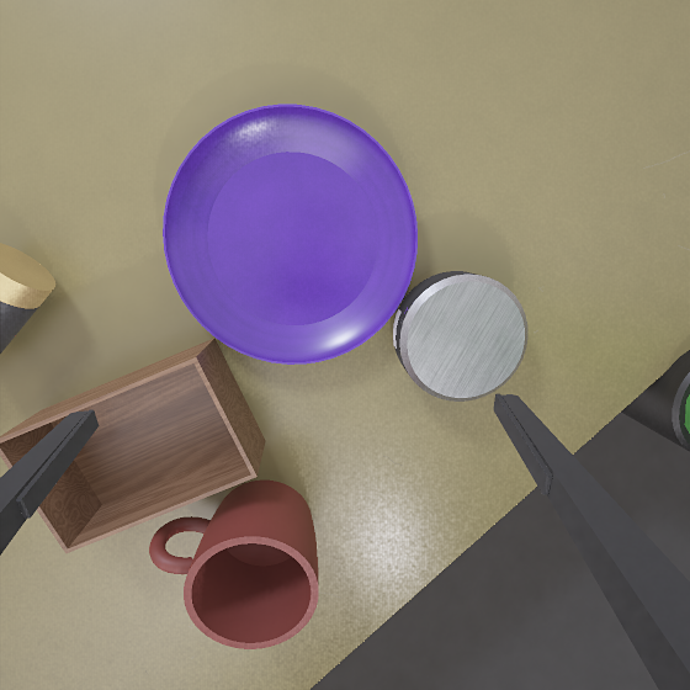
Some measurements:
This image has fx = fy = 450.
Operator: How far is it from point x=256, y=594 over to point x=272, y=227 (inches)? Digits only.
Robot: 10
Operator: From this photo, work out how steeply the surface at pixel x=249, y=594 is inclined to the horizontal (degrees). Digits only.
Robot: 87
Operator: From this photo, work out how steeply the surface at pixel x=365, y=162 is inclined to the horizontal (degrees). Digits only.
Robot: 32
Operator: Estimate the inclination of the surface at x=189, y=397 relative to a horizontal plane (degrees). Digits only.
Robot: 0
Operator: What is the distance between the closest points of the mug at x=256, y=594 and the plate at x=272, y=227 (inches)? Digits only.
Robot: 4
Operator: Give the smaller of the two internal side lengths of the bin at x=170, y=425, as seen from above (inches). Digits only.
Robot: 3
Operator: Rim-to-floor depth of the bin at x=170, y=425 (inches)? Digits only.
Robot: 2
